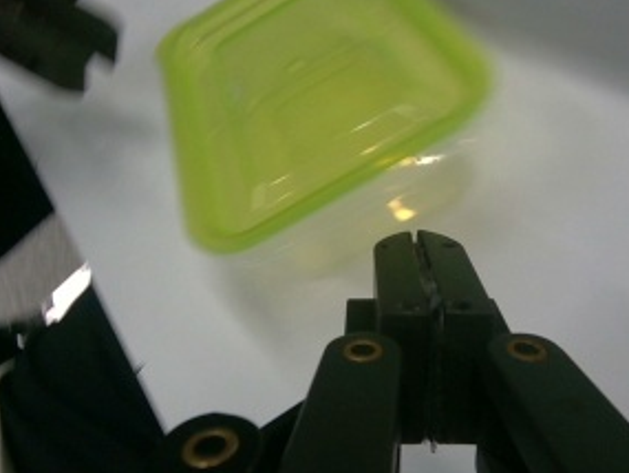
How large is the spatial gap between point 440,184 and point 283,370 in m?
0.096

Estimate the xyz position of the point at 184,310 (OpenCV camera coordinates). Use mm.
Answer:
(-57, 33, 221)

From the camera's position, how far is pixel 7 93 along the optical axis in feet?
1.393

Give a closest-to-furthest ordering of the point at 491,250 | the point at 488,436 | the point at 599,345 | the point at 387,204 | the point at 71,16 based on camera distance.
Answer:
the point at 488,436, the point at 599,345, the point at 491,250, the point at 387,204, the point at 71,16

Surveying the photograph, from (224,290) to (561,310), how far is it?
13.8 cm

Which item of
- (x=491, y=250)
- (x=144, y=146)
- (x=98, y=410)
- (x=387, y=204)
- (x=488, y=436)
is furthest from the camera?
(x=98, y=410)

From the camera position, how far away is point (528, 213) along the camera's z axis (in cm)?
16.8

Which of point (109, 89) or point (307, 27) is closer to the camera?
point (307, 27)

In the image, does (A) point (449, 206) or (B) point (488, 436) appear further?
(A) point (449, 206)

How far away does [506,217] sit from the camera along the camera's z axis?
0.562ft

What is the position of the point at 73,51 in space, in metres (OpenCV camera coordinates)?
(-0.112, -0.087, 0.243)

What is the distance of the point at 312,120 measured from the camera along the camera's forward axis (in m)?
0.241

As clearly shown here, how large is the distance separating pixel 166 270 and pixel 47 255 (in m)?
1.402

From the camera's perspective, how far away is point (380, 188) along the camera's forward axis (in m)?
0.205

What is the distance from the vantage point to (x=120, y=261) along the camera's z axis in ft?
0.844

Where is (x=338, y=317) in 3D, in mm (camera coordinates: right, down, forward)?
(10, 31, 183)

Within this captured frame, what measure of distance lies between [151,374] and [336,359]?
0.534ft

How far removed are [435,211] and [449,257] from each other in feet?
0.313

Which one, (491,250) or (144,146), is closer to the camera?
(491,250)

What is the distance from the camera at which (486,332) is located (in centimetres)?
7.5

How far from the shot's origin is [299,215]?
20.8 centimetres

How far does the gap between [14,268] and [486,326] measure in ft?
5.489

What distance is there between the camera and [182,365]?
0.206m
